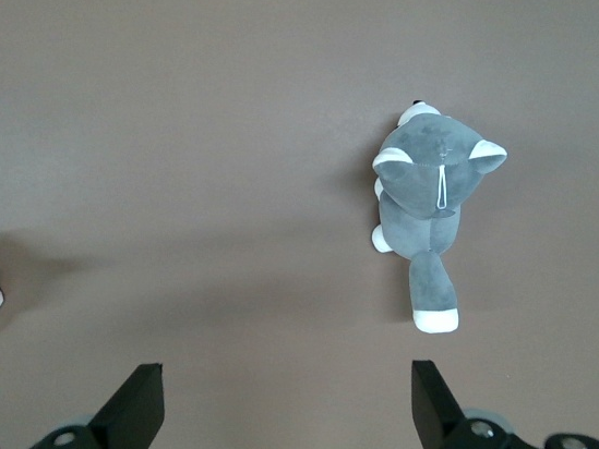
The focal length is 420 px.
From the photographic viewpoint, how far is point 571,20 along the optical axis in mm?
547

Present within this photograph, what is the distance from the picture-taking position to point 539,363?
61.4cm

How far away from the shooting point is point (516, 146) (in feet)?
1.88

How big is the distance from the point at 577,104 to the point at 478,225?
21.4cm

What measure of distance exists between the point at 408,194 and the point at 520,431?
445 mm

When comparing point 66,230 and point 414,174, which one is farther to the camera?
point 66,230

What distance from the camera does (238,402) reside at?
0.64m

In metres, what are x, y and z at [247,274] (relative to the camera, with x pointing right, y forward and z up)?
(-0.075, 0.611, -0.071)

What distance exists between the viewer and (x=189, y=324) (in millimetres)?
624

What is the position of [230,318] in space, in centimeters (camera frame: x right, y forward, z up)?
(-9.9, 62.1, -13.7)

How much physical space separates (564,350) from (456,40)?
0.47 metres

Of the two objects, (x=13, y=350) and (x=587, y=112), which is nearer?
(x=587, y=112)

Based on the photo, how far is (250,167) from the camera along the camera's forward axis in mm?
590

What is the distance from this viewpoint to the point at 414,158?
430mm

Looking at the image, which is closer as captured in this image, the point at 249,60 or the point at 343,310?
the point at 249,60

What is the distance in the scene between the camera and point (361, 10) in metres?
0.56

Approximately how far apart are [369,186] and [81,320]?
1.513ft

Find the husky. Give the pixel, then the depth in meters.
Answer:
(433, 185), 0.436 meters
